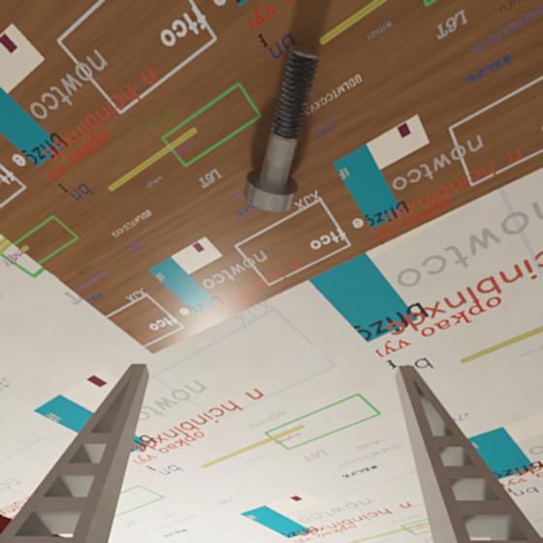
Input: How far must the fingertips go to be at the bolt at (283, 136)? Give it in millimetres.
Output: 180 millimetres.
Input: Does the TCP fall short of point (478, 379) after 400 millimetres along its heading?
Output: No.
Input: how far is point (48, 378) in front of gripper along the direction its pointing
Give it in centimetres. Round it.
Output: 21 centimetres.
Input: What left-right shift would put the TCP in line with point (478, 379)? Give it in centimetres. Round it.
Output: Right: 23 centimetres.
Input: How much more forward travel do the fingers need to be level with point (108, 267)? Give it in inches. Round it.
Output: 8 inches.
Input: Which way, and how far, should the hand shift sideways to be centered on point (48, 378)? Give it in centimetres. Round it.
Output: Left: 26 centimetres.
